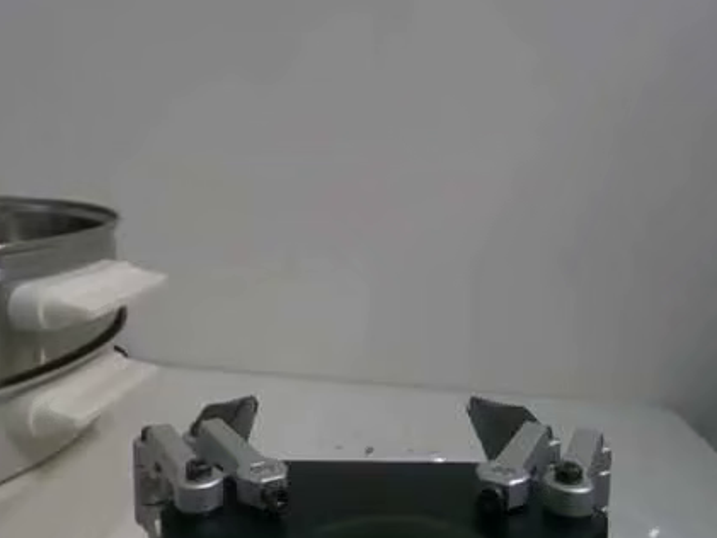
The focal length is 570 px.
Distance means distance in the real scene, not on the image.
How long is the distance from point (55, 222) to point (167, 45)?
27.2 cm

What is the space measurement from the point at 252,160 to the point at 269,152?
0.022 metres

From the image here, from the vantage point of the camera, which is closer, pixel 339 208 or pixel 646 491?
pixel 646 491

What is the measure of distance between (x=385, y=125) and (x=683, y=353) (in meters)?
0.438

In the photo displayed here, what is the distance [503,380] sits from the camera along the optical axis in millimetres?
688

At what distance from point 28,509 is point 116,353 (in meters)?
0.101

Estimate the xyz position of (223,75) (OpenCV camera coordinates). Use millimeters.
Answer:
(-150, -215, 626)

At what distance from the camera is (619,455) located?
557 mm

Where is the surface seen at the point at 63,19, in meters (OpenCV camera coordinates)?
(-0.332, -0.281, 0.625)

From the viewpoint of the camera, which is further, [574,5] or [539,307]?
[539,307]

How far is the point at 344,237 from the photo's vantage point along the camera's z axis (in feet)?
2.158

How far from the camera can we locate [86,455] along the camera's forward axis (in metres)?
0.347

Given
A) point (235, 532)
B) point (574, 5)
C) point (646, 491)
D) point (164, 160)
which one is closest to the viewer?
point (235, 532)

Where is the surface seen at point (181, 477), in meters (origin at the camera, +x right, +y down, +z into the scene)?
(-0.045, 0.053, 0.140)

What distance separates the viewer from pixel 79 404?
0.966 ft

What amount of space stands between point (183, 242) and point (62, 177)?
0.539 feet

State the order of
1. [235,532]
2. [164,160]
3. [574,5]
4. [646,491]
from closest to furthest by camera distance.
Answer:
1. [235,532]
2. [646,491]
3. [574,5]
4. [164,160]

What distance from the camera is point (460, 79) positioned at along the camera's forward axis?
2.000 ft

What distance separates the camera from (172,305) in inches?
27.23

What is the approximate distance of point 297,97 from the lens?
62.5 centimetres

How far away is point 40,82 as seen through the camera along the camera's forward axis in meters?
0.641

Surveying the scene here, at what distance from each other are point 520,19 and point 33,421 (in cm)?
56.7
